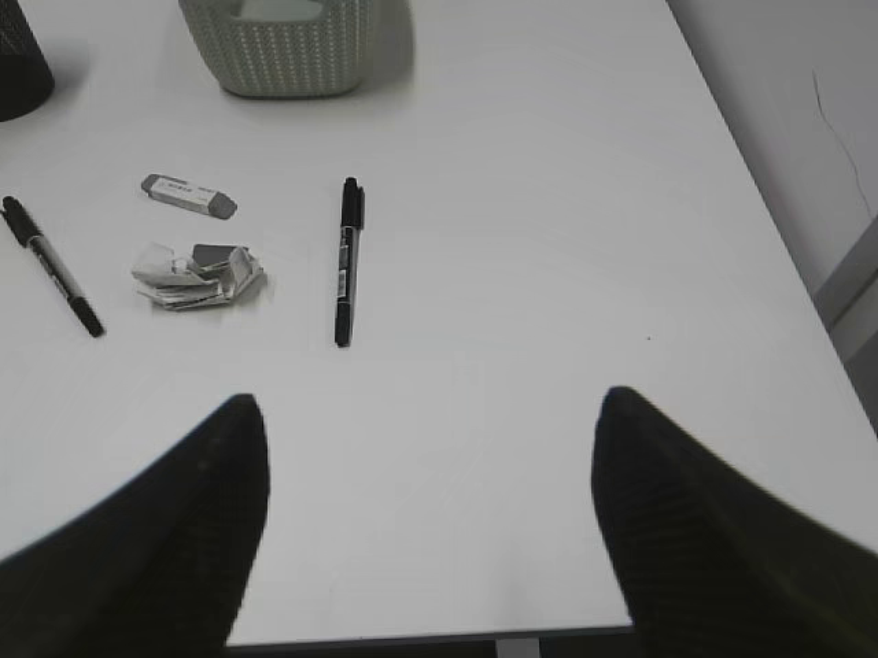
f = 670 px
To slide the eraser toward the centre of the photo, which side of it should I push, left or right?
[A] right
[B] left
B
In a per-half count of items, which half's total, left or right, does the eraser add to?
[A] right
[B] left
B
